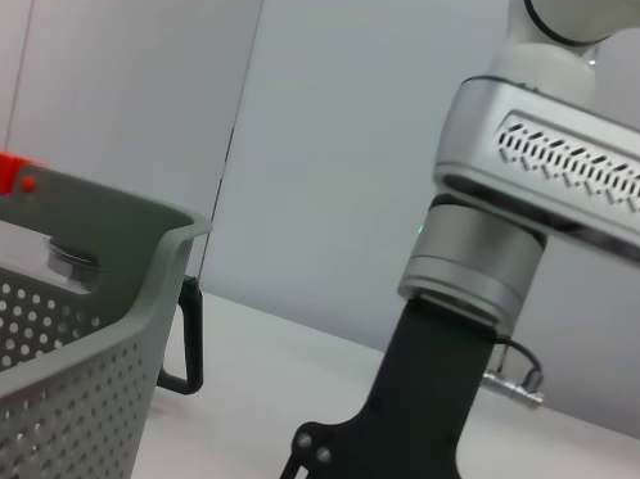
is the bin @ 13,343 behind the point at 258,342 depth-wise no
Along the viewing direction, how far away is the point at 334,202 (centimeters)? 95.5 centimeters
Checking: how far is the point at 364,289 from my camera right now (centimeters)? 96.1 centimeters
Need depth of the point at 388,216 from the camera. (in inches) 37.1 inches
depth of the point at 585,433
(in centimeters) 83.0 centimeters
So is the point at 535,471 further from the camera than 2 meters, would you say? no
